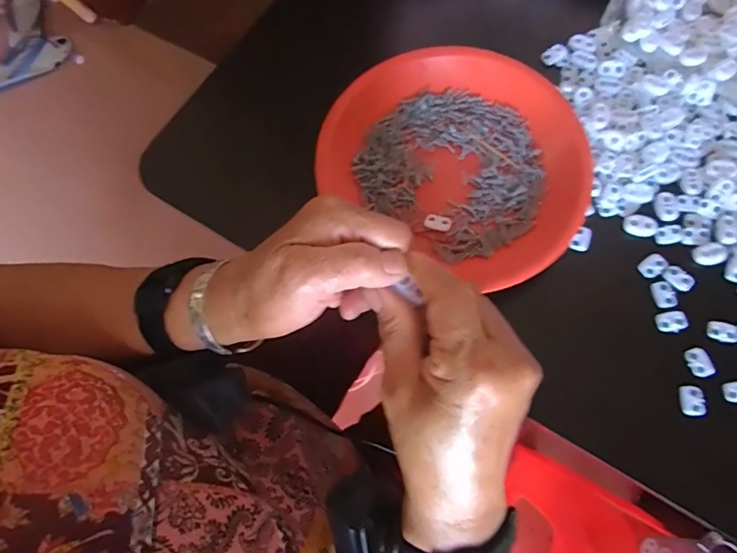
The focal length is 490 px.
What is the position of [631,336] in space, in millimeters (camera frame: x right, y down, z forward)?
(315, 71, 552)

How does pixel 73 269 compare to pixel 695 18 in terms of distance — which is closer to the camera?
pixel 73 269

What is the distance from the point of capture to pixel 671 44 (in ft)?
1.22

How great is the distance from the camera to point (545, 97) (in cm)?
36.3

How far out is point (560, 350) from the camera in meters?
0.60

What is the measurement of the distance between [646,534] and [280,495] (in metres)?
0.46

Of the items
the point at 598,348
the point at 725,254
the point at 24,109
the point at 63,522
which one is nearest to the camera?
the point at 63,522

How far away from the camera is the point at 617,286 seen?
1.875 feet

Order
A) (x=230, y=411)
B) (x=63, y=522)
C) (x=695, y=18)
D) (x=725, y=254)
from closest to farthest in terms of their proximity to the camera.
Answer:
(x=63, y=522) → (x=230, y=411) → (x=725, y=254) → (x=695, y=18)

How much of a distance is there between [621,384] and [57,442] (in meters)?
0.54

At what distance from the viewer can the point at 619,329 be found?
564 mm

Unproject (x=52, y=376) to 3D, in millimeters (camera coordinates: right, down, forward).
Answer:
(-156, 50, 258)

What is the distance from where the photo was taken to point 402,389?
0.23 meters

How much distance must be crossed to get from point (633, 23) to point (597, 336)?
355 mm

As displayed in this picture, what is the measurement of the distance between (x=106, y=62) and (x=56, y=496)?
4.835ft

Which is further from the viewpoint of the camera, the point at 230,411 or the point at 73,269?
the point at 73,269

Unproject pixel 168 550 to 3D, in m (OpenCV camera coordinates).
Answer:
(-0.086, 0.120, 0.222)

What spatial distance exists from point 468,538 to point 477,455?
0.174 ft

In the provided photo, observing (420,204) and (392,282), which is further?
(420,204)

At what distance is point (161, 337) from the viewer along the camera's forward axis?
28.6 centimetres

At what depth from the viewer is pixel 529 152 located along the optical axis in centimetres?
36.7

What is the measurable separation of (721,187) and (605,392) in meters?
0.29

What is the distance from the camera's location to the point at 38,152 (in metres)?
1.35
